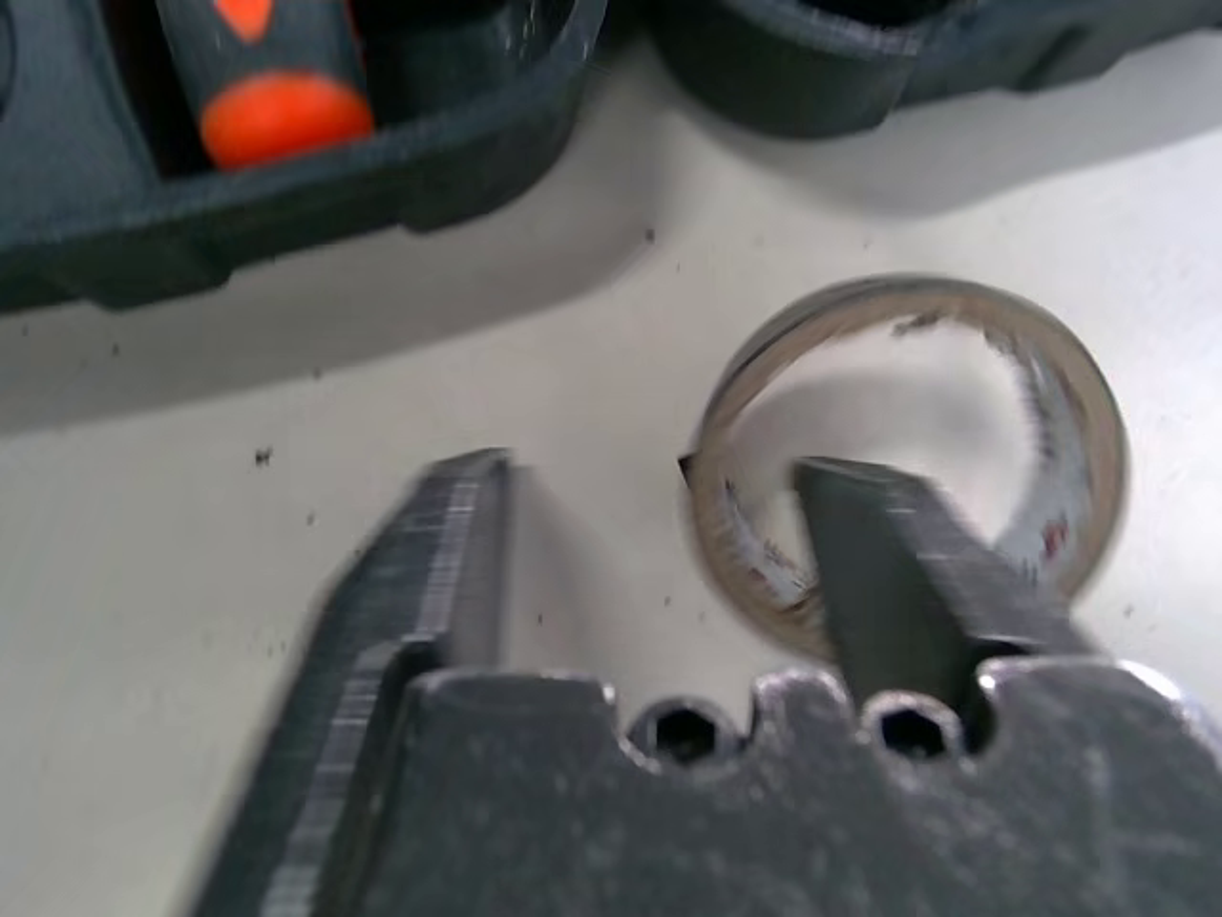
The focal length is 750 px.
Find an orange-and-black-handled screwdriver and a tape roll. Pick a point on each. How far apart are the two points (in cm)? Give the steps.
Orange-and-black-handled screwdriver: pixel (270, 67), depth ≈ 9.1 cm
Tape roll: pixel (1058, 533), depth ≈ 10.9 cm
Difference across the image ≈ 12.3 cm
Depth difference = 10.9 - 9.1 = 1.8 cm
Straight-line distance = √(difference across the image² + depth difference²) = √(12.3² + 1.8²) = 12.4 cm
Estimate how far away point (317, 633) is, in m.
0.06
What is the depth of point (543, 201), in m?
0.12
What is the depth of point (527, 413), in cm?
11.7
